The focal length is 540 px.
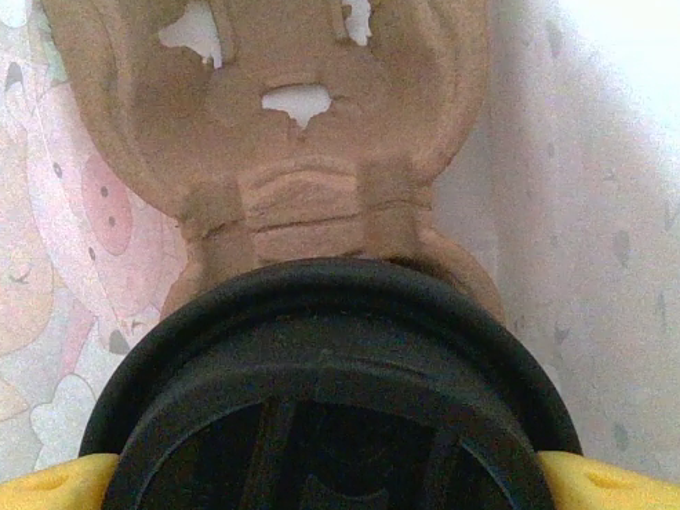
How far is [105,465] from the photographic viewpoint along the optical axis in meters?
0.08

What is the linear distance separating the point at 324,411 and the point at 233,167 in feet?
0.28

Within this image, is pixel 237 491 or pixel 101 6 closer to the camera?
pixel 237 491

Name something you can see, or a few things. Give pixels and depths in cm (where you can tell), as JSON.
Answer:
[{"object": "brown pulp carrier", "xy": [283, 106]}, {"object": "takeout coffee", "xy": [333, 451], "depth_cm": 8.2}]

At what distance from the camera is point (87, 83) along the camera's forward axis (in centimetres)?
13.4

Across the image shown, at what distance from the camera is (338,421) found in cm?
8.2

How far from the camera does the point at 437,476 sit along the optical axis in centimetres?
8.1

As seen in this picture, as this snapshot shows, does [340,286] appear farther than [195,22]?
No

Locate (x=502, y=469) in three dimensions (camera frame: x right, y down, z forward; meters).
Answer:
(0.024, 0.031, 0.079)

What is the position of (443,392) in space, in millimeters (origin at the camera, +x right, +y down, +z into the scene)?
(15, 20, 78)

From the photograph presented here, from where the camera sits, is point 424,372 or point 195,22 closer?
point 424,372

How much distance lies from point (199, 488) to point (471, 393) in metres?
0.04

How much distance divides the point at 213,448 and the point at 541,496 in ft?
0.16

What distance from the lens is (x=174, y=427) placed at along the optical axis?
78 mm

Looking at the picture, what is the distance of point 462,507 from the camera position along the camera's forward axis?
8.1 centimetres

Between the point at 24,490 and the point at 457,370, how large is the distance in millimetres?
68

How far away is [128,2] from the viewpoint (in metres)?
0.13

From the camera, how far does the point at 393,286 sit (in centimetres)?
9.9
